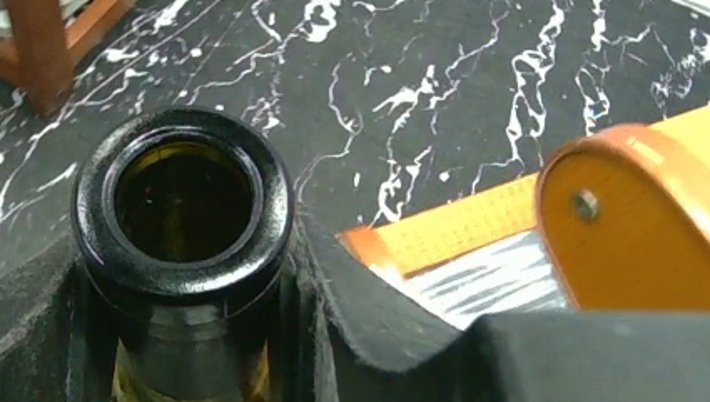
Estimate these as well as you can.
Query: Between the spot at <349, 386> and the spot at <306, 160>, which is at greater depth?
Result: spot at <306, 160>
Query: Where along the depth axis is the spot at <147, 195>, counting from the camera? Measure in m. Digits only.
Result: 0.100
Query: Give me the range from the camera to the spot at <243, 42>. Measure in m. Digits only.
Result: 0.507
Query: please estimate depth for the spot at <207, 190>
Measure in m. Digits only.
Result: 0.103
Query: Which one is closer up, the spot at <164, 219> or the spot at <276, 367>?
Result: spot at <164, 219>
